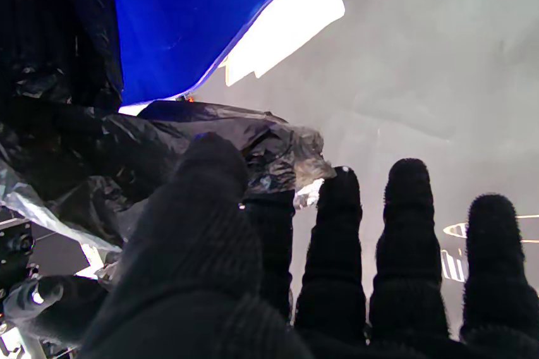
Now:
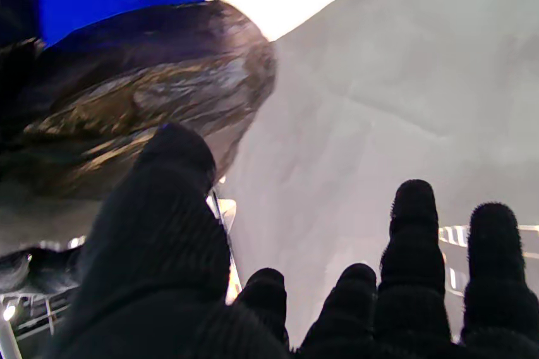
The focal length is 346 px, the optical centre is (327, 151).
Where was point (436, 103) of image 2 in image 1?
[437, 109]
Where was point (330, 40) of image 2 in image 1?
[331, 58]
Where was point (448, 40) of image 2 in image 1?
[442, 49]
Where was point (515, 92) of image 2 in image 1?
[509, 92]
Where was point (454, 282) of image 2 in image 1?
hidden
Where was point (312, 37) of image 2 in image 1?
[313, 57]
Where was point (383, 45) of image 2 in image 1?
[381, 59]
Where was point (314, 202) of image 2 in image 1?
hidden
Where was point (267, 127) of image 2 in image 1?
hidden
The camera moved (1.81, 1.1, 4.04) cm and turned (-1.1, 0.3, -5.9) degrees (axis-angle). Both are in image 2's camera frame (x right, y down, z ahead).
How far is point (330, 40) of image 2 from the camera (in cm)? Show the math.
Match in image 1: (331, 58)
Lens distortion: small
Corrected for the turn = (331, 58) rotated by (1.1, -0.3, 5.9) degrees = (339, 52)
Disparity in y = 52 - 40 = 12 px
Pixels from centre = 52 - 151 = -99 px
Depth = (focal length * move down - pixels from centre * move ahead) / disparity = (346 * 1.1 - (-99) * 4.04) / 12 = (380.6 - (-399.96)) / 12 = 780.56 / 12 = 65.0 cm
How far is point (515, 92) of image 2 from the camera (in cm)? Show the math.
Match in image 1: (509, 92)
Lens distortion: small
Corrected for the turn = (509, 92) rotated by (1.1, -0.3, 5.9) degrees = (513, 104)
Disparity in y = 104 - 92 = 12 px
Pixels from centre = 104 - 151 = -47 px
Depth = (focal length * move down - pixels from centre * move ahead) / disparity = (346 * 1.1 - (-47) * 4.04) / 12 = (380.6 - (-189.88)) / 12 = 570.48 / 12 = 47.5 cm
